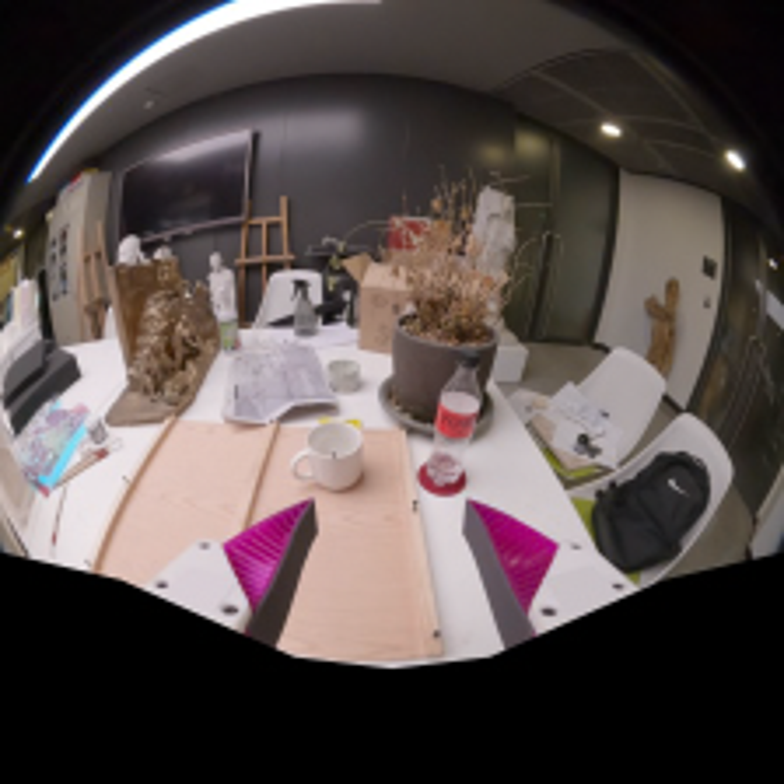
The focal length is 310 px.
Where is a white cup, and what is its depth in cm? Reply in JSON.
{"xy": [327, 470], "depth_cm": 44.9}
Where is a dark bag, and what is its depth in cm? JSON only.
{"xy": [621, 526], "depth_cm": 64.5}
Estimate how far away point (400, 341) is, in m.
0.596
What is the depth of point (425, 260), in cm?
63.1
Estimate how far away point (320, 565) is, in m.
0.367
